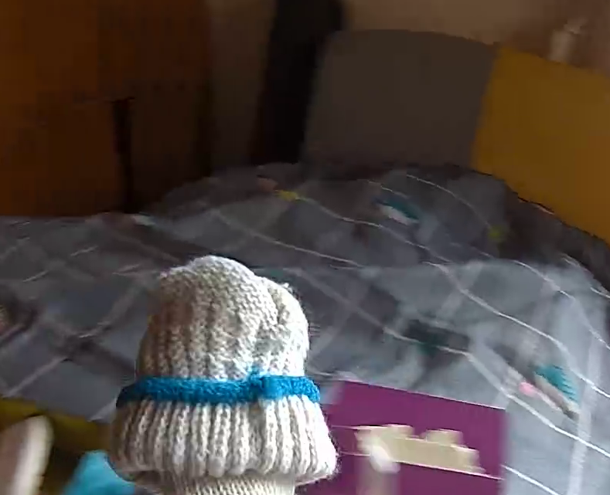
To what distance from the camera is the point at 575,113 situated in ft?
2.45

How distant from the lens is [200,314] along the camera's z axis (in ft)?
0.31

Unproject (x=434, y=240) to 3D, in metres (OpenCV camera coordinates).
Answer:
(0.190, -0.017, 0.686)

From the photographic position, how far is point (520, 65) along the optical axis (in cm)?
79.7

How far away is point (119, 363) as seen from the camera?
43.8 centimetres

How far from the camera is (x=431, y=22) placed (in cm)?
104.6

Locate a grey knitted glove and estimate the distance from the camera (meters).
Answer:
(223, 432), 0.084 meters

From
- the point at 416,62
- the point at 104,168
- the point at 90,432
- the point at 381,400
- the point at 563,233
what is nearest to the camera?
the point at 381,400

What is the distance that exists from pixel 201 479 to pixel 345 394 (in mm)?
151

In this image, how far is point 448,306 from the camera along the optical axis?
53.5cm

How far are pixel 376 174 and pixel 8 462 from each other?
2.299 ft

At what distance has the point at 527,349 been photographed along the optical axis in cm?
49.8

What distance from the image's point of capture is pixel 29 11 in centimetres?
86.6

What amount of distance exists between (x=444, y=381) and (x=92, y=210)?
104.5cm

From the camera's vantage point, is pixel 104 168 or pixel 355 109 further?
pixel 104 168

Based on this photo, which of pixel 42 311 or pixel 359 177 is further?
pixel 359 177

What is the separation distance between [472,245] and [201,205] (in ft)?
1.52

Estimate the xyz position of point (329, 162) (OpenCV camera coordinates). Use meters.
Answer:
(0.055, -0.183, 1.009)
